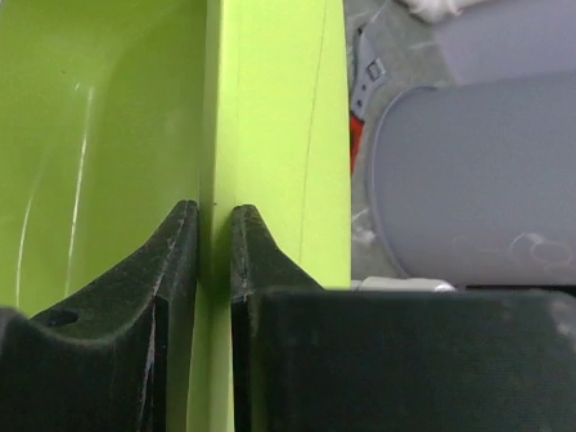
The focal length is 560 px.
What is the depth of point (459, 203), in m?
0.532
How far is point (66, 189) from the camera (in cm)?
34.6
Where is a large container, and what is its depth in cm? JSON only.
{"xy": [552, 179], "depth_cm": 46.8}
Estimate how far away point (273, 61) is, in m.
0.168
